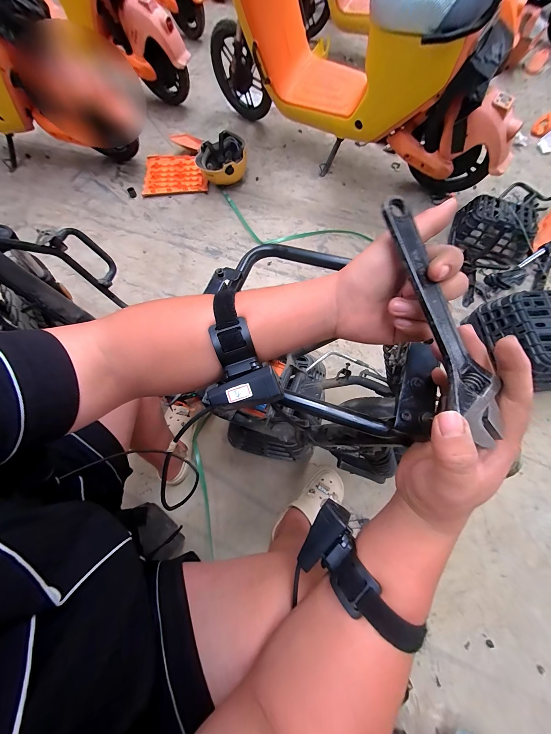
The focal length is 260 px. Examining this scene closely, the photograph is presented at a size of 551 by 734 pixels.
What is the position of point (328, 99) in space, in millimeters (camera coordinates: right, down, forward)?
(257, -1298, 1255)

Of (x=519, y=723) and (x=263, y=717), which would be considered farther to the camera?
(x=519, y=723)

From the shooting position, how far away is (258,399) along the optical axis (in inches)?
9.67

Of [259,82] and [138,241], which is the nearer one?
[138,241]

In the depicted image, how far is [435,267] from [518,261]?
1.387m

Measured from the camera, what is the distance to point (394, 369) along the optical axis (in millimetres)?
327

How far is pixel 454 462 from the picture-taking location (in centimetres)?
16.7

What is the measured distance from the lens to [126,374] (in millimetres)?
253

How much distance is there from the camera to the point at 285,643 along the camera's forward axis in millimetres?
238

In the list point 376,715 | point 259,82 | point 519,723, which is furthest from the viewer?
point 259,82

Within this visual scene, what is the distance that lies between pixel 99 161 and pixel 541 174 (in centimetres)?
232.7

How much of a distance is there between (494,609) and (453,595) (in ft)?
0.328

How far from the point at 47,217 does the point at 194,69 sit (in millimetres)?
1488

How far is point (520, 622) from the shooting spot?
0.678 m

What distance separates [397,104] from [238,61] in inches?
33.22

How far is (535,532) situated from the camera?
0.763m

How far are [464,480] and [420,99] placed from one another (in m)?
1.422

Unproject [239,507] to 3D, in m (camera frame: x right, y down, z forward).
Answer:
(-0.114, 0.440, 0.805)

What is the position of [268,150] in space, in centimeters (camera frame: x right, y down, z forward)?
(-3.7, -117.8, 140.4)

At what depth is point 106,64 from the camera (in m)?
1.118

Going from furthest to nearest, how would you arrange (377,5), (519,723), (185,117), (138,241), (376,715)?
(185,117), (138,241), (377,5), (519,723), (376,715)

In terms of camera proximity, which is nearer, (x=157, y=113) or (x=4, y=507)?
(x=4, y=507)

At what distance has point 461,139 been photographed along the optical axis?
100.5 centimetres
